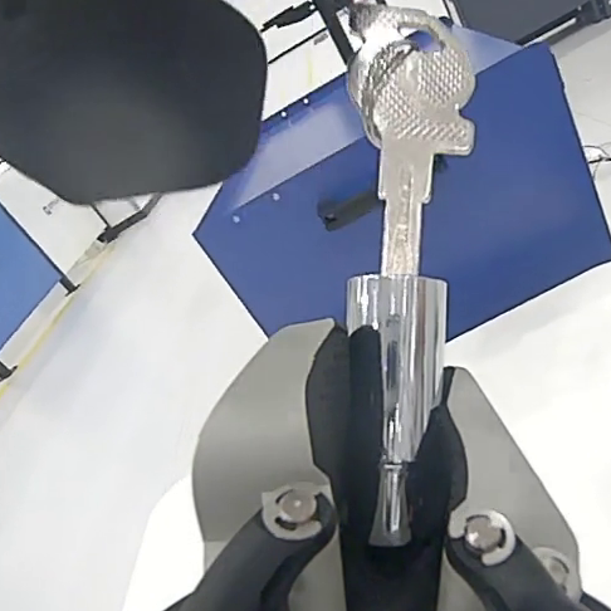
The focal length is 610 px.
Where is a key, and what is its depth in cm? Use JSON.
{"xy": [409, 93], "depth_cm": 11.7}
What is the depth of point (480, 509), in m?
0.09
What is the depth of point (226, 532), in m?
0.08
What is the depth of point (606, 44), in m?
3.29
